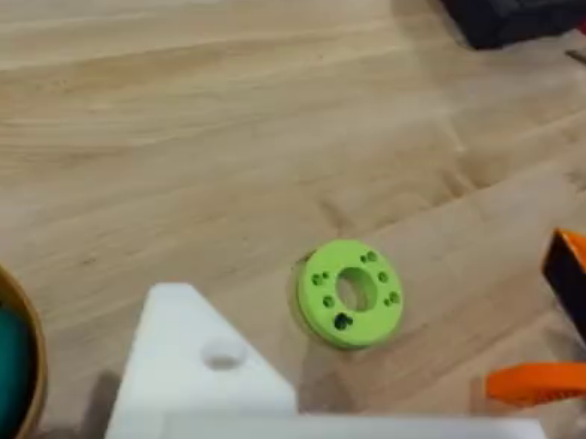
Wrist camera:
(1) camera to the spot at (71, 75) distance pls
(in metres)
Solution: approx. 0.450 m
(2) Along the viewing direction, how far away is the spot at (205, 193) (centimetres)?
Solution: approx. 44.8 cm
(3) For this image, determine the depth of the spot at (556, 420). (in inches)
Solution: approx. 18.7 in
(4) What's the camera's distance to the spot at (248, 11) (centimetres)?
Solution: approx. 56.1 cm
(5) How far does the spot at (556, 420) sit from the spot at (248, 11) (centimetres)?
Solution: approx. 48.6 cm
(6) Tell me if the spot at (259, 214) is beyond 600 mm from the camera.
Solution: nope
